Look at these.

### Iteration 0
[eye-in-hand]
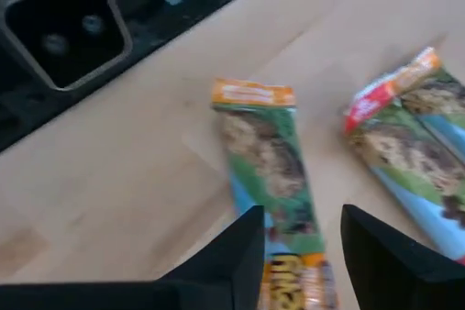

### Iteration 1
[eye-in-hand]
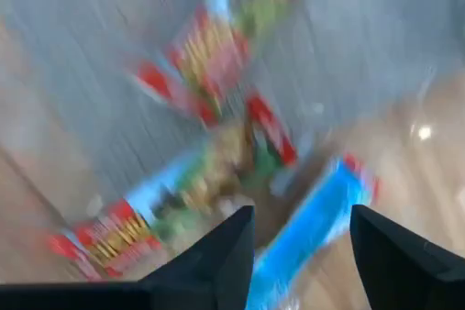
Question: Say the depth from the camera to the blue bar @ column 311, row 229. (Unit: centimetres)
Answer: about 16.6 centimeters

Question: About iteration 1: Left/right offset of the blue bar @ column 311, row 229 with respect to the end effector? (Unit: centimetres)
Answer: right: 1.0 centimeters

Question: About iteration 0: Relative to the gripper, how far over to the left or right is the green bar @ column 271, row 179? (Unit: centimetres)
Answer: left: 1.2 centimeters

